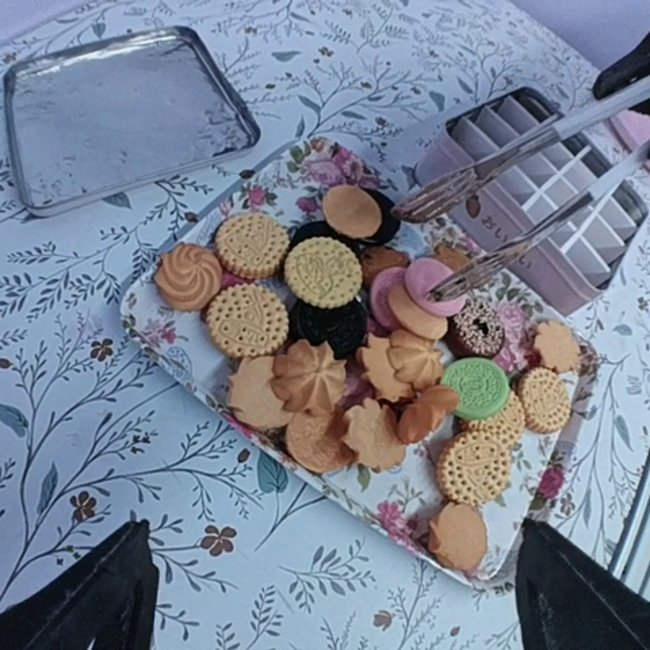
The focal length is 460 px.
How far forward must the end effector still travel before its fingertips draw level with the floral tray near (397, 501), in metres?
0.121 metres.
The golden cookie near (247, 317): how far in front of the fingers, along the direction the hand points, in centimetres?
17.5 centimetres.
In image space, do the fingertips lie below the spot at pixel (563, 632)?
No.
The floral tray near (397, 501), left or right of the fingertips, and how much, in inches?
Right: 1.4 inches.
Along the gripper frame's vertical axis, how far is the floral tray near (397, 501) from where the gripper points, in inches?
Down: 4.7 inches.
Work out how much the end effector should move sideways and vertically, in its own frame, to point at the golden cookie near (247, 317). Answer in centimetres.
Left: 5.2 centimetres / down: 2.5 centimetres.
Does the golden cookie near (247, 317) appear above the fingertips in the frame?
Yes.
